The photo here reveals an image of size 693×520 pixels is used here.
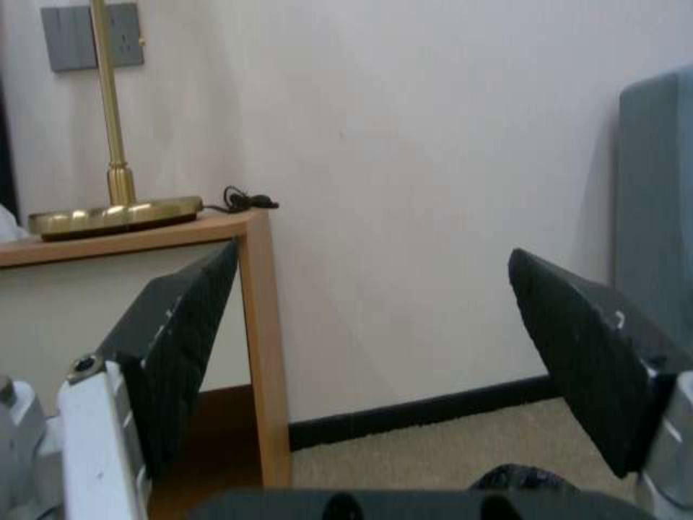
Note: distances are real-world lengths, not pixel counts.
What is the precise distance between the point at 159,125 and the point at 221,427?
1.649 ft

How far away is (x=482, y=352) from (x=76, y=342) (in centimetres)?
80.2

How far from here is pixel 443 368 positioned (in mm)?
857

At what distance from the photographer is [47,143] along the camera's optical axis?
0.706 metres

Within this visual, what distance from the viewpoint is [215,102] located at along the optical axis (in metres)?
0.744

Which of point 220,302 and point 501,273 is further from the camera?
point 501,273

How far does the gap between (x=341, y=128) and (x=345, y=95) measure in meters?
0.054

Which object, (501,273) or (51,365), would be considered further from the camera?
(501,273)

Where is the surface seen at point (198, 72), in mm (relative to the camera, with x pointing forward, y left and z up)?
(736, 305, 293)

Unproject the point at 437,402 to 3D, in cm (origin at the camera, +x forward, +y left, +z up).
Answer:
(86.1, -22.7, -26.2)

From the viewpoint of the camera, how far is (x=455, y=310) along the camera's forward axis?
2.778 feet

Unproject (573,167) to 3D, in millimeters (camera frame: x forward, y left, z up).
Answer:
(845, -552, 166)

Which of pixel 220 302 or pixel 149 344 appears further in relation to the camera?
pixel 220 302

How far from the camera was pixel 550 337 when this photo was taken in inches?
4.28

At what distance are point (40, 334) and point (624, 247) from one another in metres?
1.115

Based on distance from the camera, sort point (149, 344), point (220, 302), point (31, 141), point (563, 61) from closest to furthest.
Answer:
point (149, 344) < point (220, 302) < point (31, 141) < point (563, 61)

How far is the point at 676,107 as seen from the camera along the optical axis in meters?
0.703

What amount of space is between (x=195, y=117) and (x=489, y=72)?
65.4cm

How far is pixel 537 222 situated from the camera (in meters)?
0.850

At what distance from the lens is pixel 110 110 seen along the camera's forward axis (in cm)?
53.2

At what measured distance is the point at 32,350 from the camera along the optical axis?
1.405 feet

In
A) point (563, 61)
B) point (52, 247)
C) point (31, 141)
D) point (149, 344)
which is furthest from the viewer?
point (563, 61)

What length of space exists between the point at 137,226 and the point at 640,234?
3.271ft
